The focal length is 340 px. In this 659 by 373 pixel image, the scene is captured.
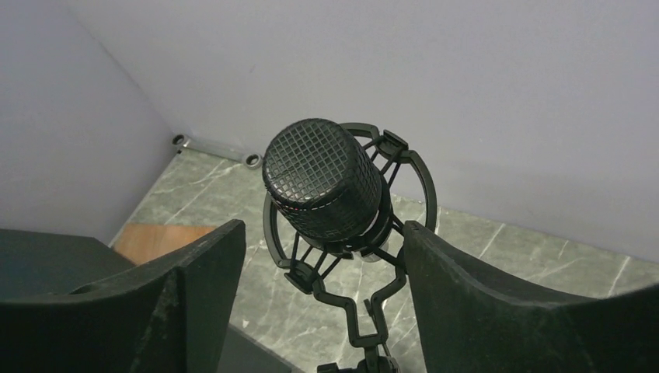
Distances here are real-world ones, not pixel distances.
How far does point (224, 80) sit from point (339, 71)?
0.688 ft

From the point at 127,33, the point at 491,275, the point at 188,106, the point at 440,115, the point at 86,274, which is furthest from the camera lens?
the point at 188,106

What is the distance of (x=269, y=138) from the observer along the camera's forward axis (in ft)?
1.925

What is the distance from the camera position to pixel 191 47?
46.8cm

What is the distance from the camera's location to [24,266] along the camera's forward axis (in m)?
0.409

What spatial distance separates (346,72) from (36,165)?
1.679ft

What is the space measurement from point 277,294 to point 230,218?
170 millimetres

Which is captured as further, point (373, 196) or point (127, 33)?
point (127, 33)

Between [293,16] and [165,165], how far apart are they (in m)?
0.498

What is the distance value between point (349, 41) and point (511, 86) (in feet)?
0.534

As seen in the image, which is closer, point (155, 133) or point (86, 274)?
point (86, 274)

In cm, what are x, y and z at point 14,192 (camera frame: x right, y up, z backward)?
(-48.6, -1.1, -50.5)

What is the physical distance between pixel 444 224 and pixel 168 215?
0.491 m

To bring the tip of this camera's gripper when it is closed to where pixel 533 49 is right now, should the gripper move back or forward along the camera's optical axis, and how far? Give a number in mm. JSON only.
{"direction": "forward", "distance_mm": 121}

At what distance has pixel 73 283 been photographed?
0.413 m

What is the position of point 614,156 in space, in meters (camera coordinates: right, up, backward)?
(0.270, 0.027, -0.322)

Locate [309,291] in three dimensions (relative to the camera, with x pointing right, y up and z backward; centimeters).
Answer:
(-1.3, -5.4, -17.1)

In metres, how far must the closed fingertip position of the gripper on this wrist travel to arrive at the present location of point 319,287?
0.041

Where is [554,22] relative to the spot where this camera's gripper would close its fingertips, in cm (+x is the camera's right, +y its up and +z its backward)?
(16.8, 13.9, -9.8)

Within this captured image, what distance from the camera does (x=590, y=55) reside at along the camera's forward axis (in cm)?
25.6

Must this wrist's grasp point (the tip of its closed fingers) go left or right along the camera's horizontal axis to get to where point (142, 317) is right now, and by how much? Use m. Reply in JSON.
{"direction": "left", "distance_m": 0.036}

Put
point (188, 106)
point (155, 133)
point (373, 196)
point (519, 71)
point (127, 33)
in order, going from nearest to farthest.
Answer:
point (373, 196) < point (519, 71) < point (127, 33) < point (188, 106) < point (155, 133)

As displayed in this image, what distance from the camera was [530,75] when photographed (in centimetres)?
29.1

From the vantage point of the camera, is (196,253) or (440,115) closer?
(196,253)

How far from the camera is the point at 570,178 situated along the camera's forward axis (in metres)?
0.370

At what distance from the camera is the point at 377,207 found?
147 millimetres

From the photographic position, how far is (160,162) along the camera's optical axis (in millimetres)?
711
